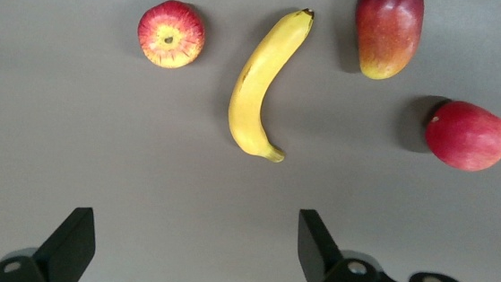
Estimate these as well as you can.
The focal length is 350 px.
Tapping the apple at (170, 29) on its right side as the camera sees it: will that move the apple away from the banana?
Yes
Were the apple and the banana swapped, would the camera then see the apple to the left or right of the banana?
Right
